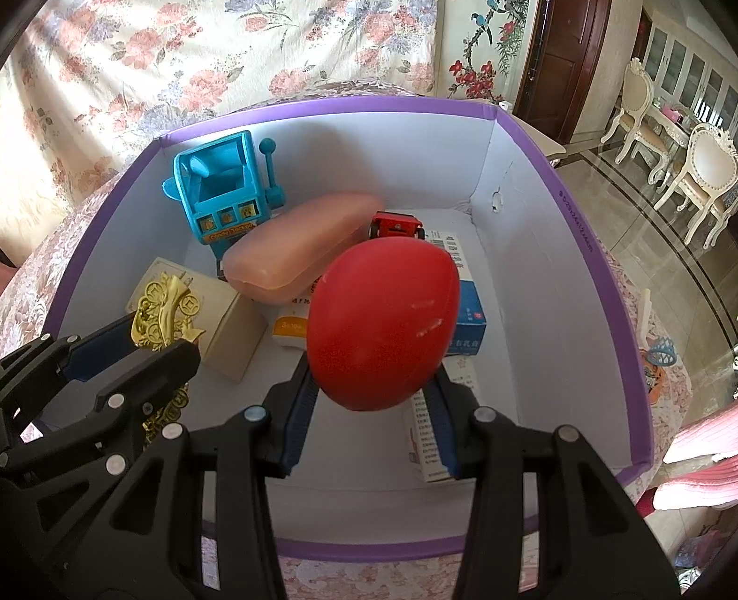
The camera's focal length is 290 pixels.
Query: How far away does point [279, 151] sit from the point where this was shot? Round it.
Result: The camera sees point [279, 151] at a depth of 20 cm.
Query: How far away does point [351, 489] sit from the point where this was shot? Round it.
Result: The camera sees point [351, 489] at a depth of 15 cm.
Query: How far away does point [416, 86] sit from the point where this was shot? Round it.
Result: The camera sees point [416, 86] at a depth of 77 cm.
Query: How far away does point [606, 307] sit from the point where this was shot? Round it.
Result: The camera sees point [606, 307] at a depth of 10 cm.
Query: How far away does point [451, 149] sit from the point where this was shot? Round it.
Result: The camera sees point [451, 149] at a depth of 20 cm.
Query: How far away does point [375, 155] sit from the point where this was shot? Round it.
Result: The camera sees point [375, 155] at a depth of 21 cm.
